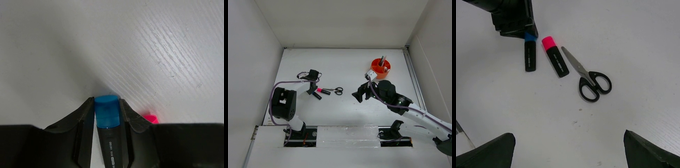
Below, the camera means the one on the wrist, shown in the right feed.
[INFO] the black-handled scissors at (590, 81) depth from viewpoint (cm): 41
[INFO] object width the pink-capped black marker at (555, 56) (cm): 3
